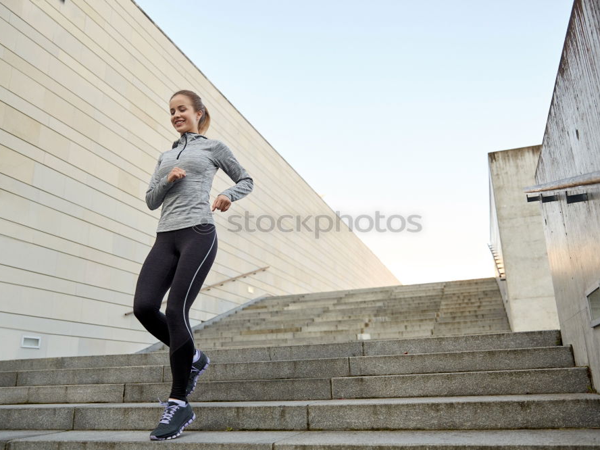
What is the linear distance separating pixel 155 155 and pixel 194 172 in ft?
21.9

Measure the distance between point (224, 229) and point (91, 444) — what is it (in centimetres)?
860

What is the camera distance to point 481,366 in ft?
10.1

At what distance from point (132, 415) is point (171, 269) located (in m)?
1.01

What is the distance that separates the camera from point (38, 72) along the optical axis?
662 cm

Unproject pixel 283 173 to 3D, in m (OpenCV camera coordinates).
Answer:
(-0.49, -1.53, 14.81)

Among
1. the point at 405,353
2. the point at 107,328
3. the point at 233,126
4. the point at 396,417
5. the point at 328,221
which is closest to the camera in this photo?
the point at 396,417

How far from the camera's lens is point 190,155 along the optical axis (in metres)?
2.67

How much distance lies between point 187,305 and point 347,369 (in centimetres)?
134

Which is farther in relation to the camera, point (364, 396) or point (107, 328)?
point (107, 328)

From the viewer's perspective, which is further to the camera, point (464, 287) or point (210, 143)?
point (464, 287)

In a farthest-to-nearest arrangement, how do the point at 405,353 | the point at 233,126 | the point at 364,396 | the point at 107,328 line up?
1. the point at 233,126
2. the point at 107,328
3. the point at 405,353
4. the point at 364,396

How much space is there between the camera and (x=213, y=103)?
36.5 ft

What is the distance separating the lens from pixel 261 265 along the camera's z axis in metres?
12.5

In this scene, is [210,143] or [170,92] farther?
[170,92]

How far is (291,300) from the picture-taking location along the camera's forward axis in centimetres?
1018

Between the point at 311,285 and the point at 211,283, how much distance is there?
6581 millimetres

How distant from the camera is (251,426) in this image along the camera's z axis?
2.63m

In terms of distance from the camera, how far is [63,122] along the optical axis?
6.92 meters

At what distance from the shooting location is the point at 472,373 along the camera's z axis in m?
2.78

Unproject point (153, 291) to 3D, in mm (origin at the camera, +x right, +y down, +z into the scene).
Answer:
(-706, 321, 2417)

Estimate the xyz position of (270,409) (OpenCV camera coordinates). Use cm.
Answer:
(-16, 98, 264)

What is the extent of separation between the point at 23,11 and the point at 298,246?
33.3 ft
